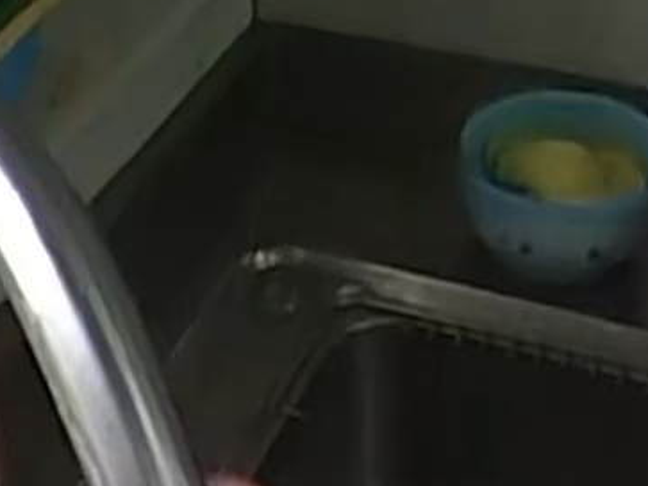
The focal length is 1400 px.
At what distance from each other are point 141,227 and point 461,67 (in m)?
0.224

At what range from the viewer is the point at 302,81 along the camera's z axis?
82.5 centimetres

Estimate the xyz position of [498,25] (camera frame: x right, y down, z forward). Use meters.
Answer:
(0.135, -0.168, 1.096)

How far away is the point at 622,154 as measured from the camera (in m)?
0.816

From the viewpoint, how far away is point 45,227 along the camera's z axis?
0.981 ft

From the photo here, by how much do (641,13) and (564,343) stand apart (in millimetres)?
331

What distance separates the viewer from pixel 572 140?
0.817 meters

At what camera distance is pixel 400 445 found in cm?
84.0

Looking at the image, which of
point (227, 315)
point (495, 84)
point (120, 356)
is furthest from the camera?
point (495, 84)

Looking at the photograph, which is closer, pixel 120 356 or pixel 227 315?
pixel 120 356

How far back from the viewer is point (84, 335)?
0.289 m

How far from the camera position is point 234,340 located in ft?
2.519

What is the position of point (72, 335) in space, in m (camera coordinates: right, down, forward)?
(-0.052, 0.019, 0.290)

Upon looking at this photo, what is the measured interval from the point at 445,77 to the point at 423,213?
3.30 inches

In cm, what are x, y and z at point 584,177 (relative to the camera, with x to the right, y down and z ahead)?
(14.9, -3.8, 82.7)

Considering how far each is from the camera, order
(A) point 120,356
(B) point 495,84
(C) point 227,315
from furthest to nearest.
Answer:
(B) point 495,84
(C) point 227,315
(A) point 120,356

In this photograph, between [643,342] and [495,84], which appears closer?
[643,342]

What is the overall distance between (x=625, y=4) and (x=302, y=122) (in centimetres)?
30.9

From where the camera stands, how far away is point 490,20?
110.1 centimetres

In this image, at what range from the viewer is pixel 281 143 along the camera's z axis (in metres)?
0.829

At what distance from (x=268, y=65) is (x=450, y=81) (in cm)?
11.9

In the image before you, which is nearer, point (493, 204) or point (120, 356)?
point (120, 356)

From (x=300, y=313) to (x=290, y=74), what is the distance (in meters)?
0.141
